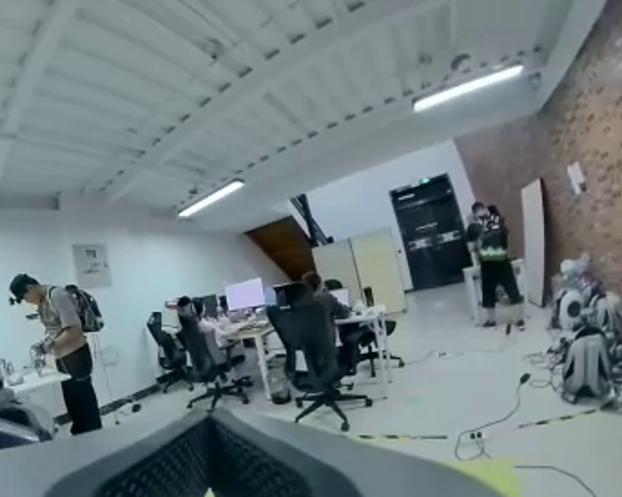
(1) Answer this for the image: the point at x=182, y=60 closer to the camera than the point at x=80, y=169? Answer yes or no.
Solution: yes
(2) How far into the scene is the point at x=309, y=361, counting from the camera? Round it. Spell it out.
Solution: one hundred ninety-seven centimetres
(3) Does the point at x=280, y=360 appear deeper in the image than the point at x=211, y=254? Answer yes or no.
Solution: no
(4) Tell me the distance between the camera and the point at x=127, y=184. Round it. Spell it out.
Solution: two hundred eighty-three centimetres
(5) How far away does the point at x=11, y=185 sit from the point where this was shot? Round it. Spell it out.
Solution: one hundred ninety-three centimetres
